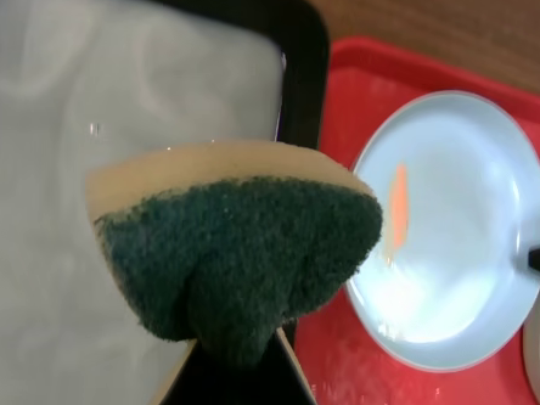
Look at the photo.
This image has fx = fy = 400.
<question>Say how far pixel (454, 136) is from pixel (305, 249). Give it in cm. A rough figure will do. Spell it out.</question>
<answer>Twenty-five centimetres.</answer>
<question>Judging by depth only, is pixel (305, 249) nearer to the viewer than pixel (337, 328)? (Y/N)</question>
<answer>Y.</answer>
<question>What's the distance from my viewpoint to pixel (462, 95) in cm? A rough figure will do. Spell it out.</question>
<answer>Twenty-eight centimetres.</answer>
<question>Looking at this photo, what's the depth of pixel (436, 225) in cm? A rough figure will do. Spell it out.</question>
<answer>Twenty-nine centimetres.</answer>
